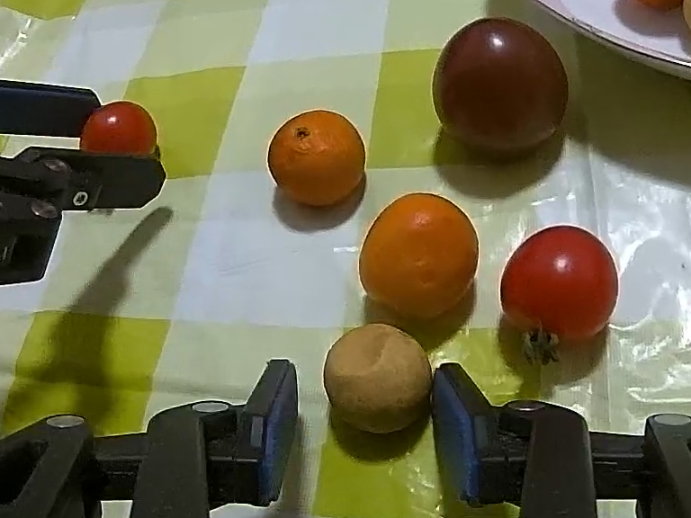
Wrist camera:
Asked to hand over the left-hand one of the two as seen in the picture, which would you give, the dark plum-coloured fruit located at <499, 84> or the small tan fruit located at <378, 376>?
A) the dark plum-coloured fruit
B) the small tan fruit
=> B)
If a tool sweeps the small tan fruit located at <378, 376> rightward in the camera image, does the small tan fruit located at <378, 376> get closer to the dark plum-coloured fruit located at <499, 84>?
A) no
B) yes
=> B)
